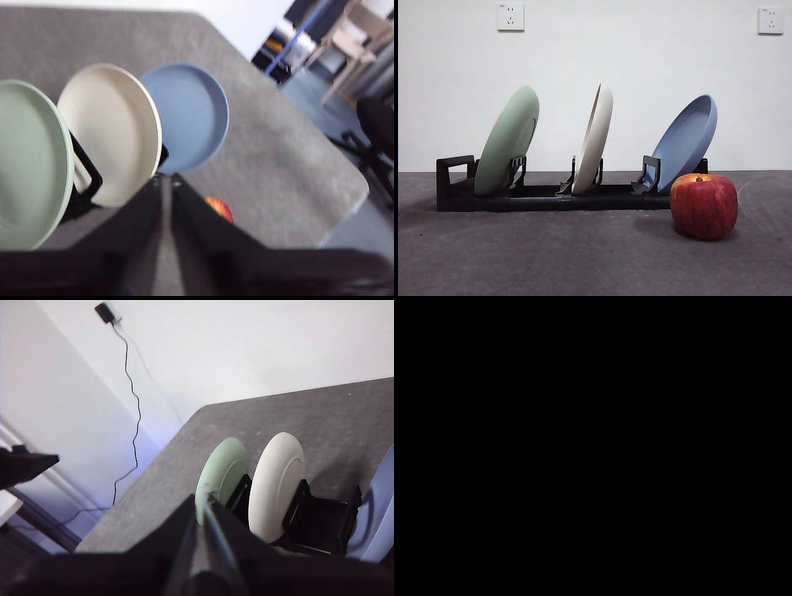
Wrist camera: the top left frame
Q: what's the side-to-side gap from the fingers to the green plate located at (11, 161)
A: left by 190 mm
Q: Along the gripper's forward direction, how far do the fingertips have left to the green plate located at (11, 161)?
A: about 267 mm
